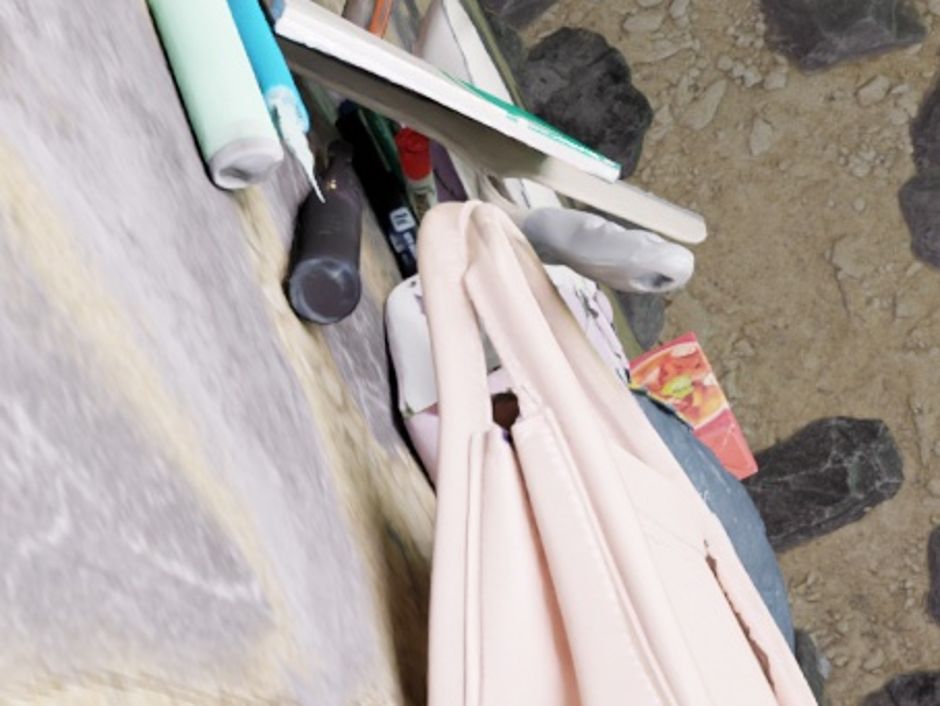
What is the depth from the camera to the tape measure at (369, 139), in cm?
101.2
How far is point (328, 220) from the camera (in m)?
0.75
